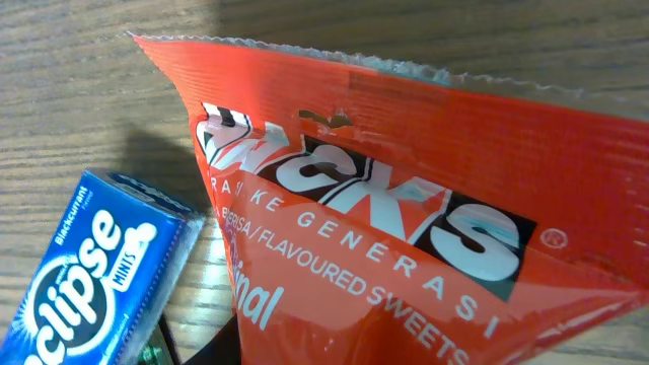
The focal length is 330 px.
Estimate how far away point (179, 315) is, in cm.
13.7
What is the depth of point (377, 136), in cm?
9.2
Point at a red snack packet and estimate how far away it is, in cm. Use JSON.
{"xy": [411, 272], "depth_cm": 6.5}
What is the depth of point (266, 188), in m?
0.082
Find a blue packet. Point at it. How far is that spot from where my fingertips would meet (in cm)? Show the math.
Where the fingertips would meet: pixel (323, 299), depth ~ 9.5 cm
Blue packet: pixel (125, 237), depth ~ 10.3 cm
Ahead = object depth - fingertip depth = 10.3 - 9.5 = 0.8 cm
Right of the fingertips ~ -6.3 cm
Down from the fingertips ~ -1.6 cm
Straight-line distance = sqrt(ahead**2 + right**2 + down**2) = sqrt(0.8**2 + (-6.3)**2 + (-1.6)**2) = 6.5 cm
